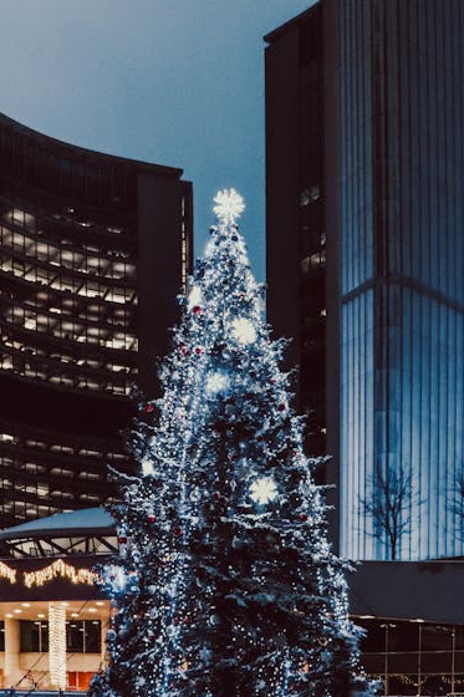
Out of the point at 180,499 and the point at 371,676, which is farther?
the point at 371,676

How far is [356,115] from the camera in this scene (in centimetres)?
7276

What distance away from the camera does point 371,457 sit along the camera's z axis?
66.8 m

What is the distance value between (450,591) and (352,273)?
3041 cm

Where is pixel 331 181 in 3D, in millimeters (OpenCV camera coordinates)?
(6164, -10363, 74955)

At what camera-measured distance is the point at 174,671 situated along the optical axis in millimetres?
27196

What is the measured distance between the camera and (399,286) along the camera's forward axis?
6841cm

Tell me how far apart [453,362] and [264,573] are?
46.7 m

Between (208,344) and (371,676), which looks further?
(371,676)

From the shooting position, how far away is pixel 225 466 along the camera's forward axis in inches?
1081

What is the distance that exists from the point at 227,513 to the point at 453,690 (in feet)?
80.7

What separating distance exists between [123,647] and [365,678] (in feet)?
18.6

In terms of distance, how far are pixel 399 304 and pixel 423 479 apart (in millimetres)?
9934

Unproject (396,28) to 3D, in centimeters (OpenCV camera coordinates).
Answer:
(963, -1878, 7110)

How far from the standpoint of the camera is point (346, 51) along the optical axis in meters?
74.3

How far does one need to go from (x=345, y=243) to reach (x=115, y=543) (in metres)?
23.0

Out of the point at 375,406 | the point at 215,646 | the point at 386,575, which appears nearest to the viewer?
the point at 215,646

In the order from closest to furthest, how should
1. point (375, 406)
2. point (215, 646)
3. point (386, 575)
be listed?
point (215, 646)
point (386, 575)
point (375, 406)

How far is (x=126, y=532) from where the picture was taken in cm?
2912

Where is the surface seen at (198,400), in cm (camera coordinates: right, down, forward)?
(-78, 120, 2803)

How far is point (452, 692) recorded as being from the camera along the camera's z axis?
4765 cm

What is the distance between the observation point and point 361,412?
2691 inches

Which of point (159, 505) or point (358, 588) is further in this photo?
point (358, 588)
